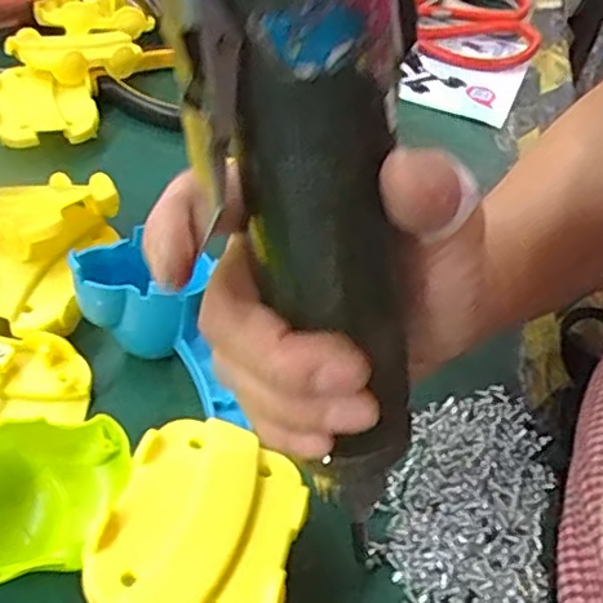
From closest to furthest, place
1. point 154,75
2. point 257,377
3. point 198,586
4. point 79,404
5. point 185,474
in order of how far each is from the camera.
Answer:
1. point 257,377
2. point 198,586
3. point 185,474
4. point 79,404
5. point 154,75

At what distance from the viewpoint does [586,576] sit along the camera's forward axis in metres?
0.261

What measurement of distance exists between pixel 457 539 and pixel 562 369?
117mm

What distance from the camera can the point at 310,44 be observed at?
0.150m

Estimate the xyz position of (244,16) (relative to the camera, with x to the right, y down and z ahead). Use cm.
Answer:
(-1.2, -5.9, 14.8)

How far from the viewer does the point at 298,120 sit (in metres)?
0.158

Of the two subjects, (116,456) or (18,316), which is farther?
(18,316)

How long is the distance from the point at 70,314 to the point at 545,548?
0.740 ft

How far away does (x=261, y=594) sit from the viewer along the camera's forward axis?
0.755 ft

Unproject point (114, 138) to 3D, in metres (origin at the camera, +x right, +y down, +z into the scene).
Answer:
(-0.120, -0.104, 0.452)

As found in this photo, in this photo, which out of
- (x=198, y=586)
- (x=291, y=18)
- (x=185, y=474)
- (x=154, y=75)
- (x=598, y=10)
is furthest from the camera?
(x=598, y=10)

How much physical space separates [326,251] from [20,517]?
0.594 ft

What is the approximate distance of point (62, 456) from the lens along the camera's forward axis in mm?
287

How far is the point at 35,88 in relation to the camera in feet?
1.466

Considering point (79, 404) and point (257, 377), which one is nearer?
point (257, 377)

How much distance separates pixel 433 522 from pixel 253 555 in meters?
0.096

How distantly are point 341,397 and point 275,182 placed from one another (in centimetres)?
6.2

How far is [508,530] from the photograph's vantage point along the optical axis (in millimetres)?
307

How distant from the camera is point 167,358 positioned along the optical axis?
339 millimetres

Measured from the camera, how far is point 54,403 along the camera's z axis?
316 mm

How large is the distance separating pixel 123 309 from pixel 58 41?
0.835ft

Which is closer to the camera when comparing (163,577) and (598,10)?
(163,577)

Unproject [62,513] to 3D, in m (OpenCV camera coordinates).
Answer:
(-0.093, 0.082, 0.277)
